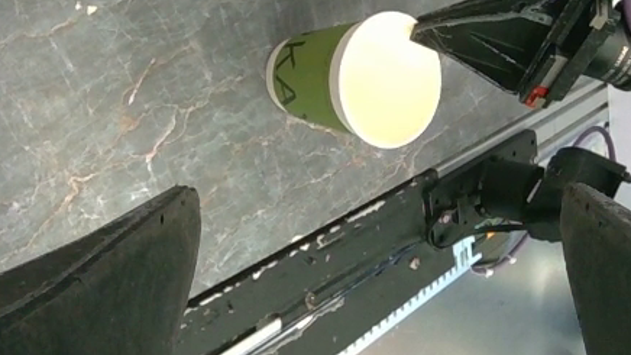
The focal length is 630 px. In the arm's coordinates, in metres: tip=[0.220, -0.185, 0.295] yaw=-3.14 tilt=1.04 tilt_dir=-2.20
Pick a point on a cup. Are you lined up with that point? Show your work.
Cup: pixel (350, 76)
Going straight down, the gripper lands at: (15, 109)
Error right in the image ~ 0.157 m
Error up in the image ~ 0.016 m
Image right, in the arm's axes = (cos(yaw), sin(yaw)) = (cos(-3.14), sin(-3.14)) = (-1.000, -0.002)
Image up, in the arm's axes = (-sin(yaw), cos(yaw)) = (0.002, -1.000)
Move = error right * image right + error up * image up = 0.157 * (-1.000, -0.002) + 0.016 * (0.002, -1.000) = (-0.157, -0.016) m
Target = tip + move = (0.220, -0.185) + (-0.157, -0.016) = (0.063, -0.201) m
Distance to move = sqrt((-0.157)**2 + (-0.016)**2) = 0.158 m
Lined up (within 0.02 m)? 0.158 >= 0.02, so no
